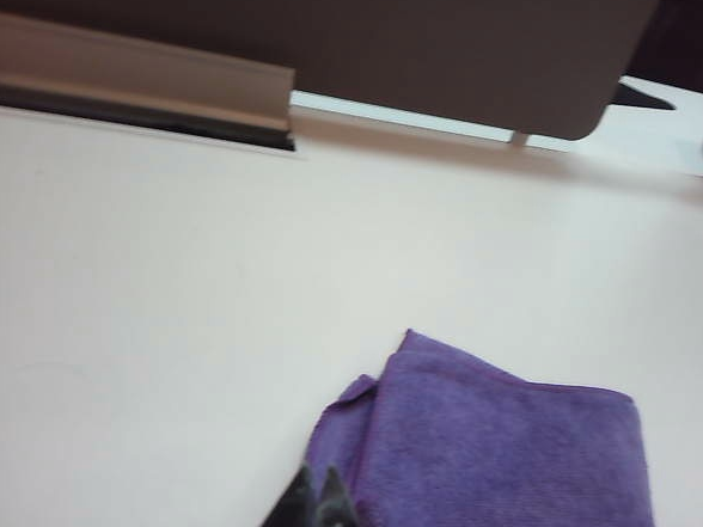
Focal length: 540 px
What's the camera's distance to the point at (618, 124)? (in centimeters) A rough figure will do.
Looks like 96 centimeters.
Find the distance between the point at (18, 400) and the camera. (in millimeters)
Roughly 244 millimeters from the viewpoint.
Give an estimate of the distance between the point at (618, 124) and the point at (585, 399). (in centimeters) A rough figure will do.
They're about 82 centimeters apart.
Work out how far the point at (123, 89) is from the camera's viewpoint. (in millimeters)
Somewhere near 580 millimeters.
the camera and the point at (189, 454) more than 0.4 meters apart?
no
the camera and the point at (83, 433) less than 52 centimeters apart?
yes
